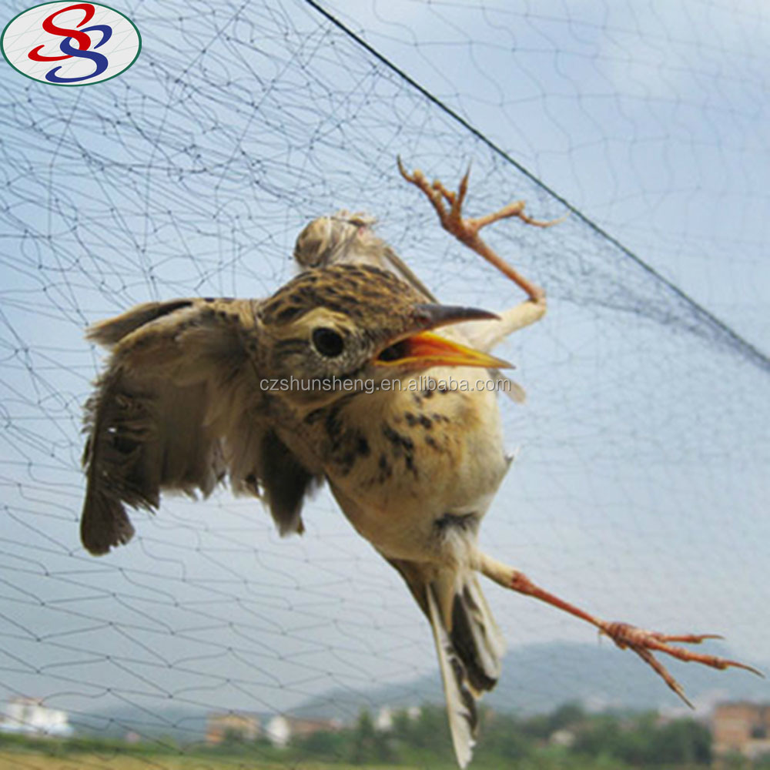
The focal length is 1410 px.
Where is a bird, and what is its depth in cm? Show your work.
Location: (339, 436)
Edges: (104, 321), (751, 667)
Size in the image = sqrt((751 - 104)^2 + (667 - 321)^2) = 734 px
Actual size: about 15.0 cm
Depth = focal length * actual size / size in the image = 1410 * 15.0 / 734 = 28.8 cm
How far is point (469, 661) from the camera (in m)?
0.33
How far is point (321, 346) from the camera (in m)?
0.25
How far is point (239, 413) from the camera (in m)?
0.30
